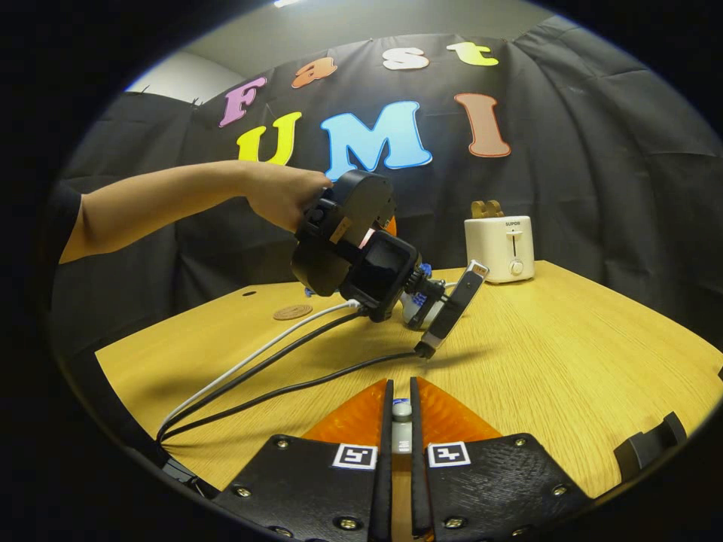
How do the white toaster near (500, 248) and the round coaster near (292, 311) compare, which is closer to the camera? Answer: the white toaster
Between point (326, 104) and the spot near (402, 412), which is at greater depth? Answer: point (326, 104)
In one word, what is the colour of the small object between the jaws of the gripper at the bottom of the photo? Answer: White
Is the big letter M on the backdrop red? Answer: No, it's blue.
Find the real distance, not the image one, between the white toaster near (500, 248) and point (279, 370). Answer: 48 cm
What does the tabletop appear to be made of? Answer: It seems to be made of light-coloured wood.
How far are the round coaster near (292, 311) and the spot near (402, 412) from each other? Answer: 48 cm
